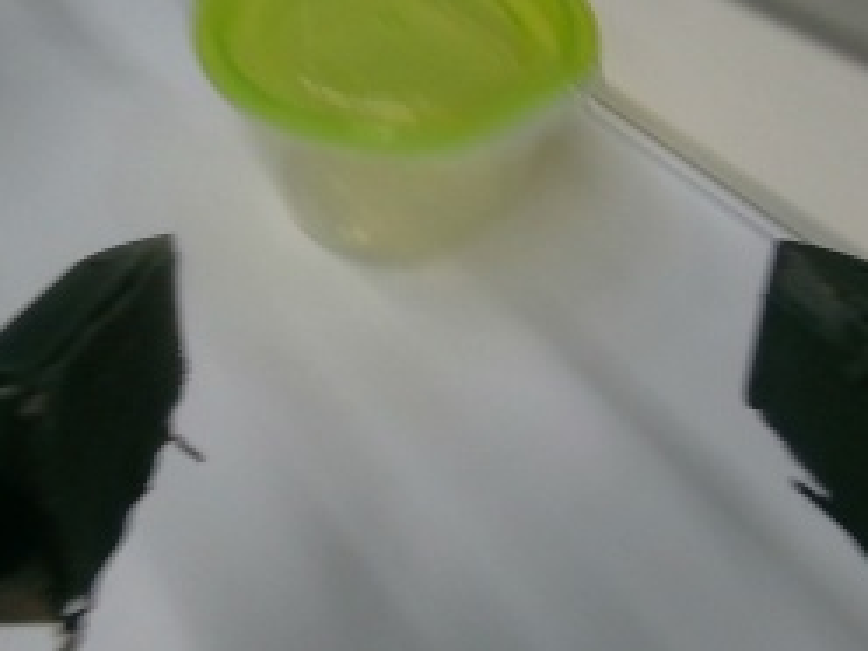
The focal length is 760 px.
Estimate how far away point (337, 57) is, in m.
0.204
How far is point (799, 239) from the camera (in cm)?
22.5
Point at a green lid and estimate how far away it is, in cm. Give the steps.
Position in the image: (393, 33)
Endpoints: (197, 35), (593, 35)
Size in the image = 593 - 197 = 396 px
Physical size: about 10.2 cm
Distance = focal length * physical size / size in the image = 760 * 10.2 / 396 = 19.6 cm
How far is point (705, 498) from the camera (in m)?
0.180
